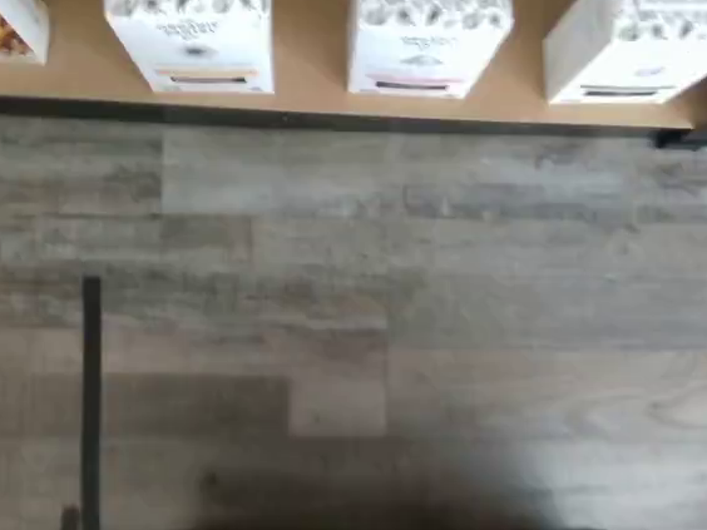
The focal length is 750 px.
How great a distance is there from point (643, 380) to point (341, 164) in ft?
1.341

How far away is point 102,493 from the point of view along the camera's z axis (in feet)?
2.588

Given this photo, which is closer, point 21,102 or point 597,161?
point 21,102

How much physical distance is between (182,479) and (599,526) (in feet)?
1.475

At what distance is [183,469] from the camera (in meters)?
0.796

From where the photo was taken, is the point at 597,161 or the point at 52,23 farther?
the point at 597,161

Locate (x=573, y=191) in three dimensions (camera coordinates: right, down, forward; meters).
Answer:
(0.246, -0.083, 0.853)

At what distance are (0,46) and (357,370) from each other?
1.544 ft

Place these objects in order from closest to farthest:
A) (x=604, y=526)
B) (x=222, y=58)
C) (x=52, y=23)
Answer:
(x=222, y=58) → (x=52, y=23) → (x=604, y=526)

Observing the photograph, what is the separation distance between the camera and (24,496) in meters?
0.784

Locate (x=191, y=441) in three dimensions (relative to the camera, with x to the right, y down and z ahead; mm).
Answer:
(-173, 188, 799)

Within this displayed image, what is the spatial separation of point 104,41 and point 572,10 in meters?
0.450

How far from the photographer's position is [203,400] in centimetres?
80.5

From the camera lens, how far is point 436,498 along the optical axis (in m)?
0.806

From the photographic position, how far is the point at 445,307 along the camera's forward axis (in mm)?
829

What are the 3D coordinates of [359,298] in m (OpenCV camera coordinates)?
(0.006, 0.037, 0.825)

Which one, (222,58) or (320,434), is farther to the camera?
(320,434)

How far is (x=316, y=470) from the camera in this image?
0.802m

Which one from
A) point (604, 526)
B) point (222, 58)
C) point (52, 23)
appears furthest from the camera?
point (604, 526)

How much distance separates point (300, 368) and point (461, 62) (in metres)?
0.358

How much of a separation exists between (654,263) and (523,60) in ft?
0.886

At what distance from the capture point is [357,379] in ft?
2.674

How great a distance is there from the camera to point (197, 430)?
80.1 centimetres
